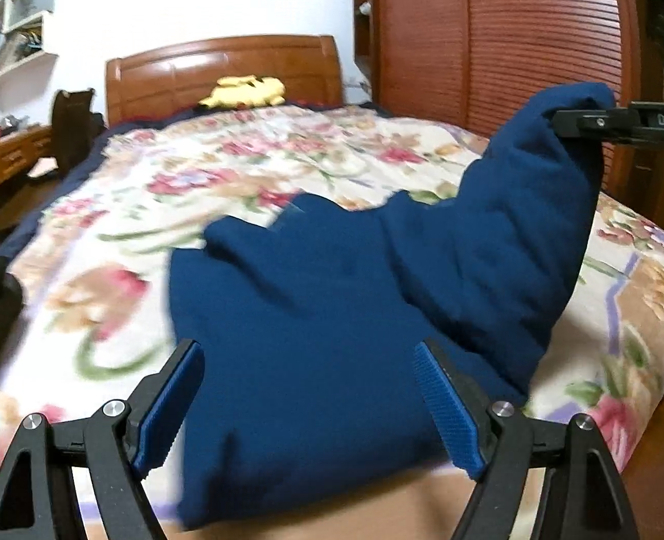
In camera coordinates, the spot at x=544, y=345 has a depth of 179 mm.
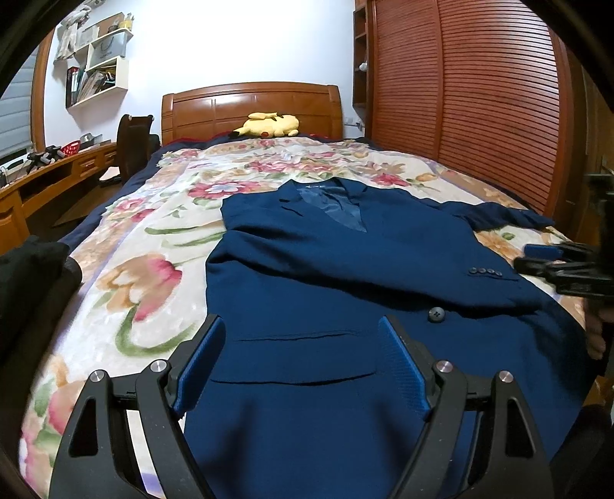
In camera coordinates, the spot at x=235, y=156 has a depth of 1076 mm.
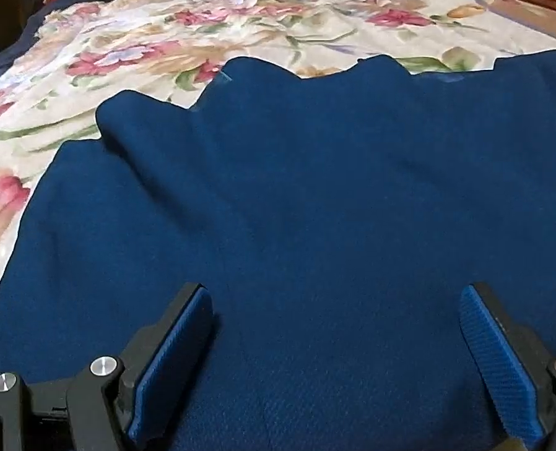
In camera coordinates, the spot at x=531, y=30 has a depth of 494 mm.
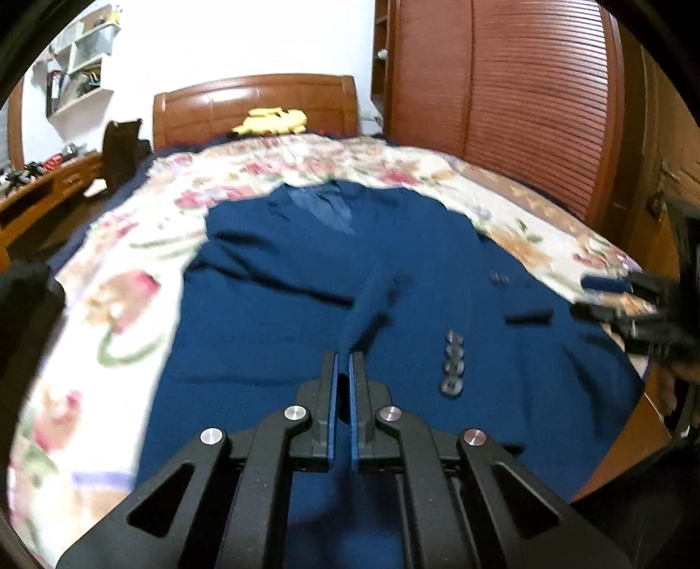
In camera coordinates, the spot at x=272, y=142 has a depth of 1243 mm.
